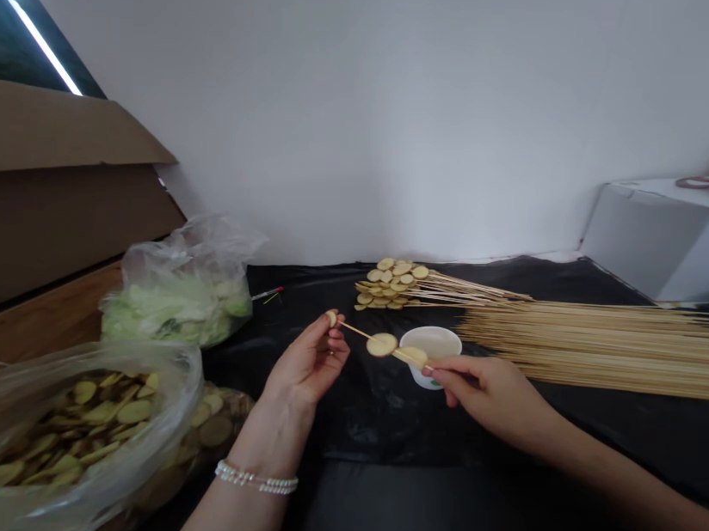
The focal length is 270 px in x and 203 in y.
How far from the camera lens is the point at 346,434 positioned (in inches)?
11.78

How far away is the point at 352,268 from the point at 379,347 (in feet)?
1.403

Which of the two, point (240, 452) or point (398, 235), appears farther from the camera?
point (398, 235)

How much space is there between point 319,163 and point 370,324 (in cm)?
49.8

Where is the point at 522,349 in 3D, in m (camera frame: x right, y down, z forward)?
(0.236, 0.157, 0.361)

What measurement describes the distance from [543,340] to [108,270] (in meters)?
0.692

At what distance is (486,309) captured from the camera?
0.457m

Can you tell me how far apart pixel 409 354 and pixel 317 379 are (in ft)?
0.334

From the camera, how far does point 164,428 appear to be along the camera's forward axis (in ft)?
0.804

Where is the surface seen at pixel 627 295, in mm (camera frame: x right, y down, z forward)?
(500, 73, 451)

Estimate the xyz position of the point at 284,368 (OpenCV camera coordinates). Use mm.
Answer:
(-70, 139, 284)

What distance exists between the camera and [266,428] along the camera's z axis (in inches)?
9.59

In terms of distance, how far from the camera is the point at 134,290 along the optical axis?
0.399 m

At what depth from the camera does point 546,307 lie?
1.433ft

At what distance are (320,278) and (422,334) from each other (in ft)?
1.342

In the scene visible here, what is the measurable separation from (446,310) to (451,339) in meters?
0.165

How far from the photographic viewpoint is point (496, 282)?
55.0 centimetres

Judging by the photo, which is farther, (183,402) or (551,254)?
(551,254)

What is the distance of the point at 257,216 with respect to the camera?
71.1 centimetres

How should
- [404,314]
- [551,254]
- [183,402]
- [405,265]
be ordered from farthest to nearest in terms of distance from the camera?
[551,254] > [405,265] > [404,314] > [183,402]

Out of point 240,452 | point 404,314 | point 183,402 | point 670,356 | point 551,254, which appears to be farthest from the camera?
point 551,254

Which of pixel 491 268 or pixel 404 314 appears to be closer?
pixel 404 314

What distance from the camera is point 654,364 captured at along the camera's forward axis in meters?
0.298
